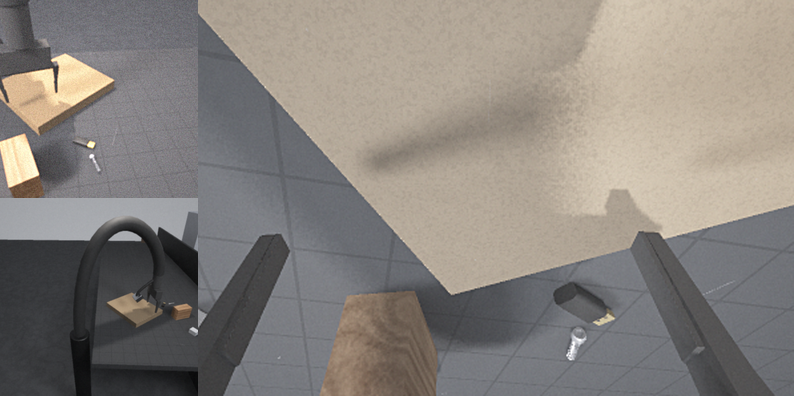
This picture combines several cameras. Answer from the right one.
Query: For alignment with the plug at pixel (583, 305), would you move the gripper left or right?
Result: right
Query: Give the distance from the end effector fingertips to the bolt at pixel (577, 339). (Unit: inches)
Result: about 7 inches
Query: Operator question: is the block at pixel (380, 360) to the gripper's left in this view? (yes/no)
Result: yes
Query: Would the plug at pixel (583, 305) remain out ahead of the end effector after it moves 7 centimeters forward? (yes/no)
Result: no
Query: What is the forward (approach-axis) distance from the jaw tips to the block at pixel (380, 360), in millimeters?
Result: about 10 millimeters
